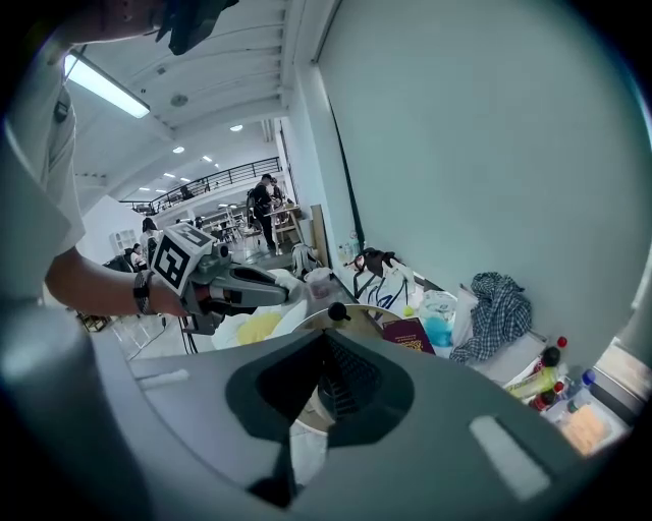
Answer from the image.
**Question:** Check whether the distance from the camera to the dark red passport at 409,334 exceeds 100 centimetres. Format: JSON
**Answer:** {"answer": false}

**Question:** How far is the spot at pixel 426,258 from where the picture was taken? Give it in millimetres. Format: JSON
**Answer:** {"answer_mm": 742}

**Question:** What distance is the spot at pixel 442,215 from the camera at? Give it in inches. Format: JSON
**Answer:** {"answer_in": 22.5}

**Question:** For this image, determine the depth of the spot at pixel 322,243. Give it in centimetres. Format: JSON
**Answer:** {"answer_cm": 210.5}

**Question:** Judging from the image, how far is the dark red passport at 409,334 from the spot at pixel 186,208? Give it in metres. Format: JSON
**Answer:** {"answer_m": 8.114}

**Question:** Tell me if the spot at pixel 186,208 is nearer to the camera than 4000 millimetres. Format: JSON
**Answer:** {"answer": false}

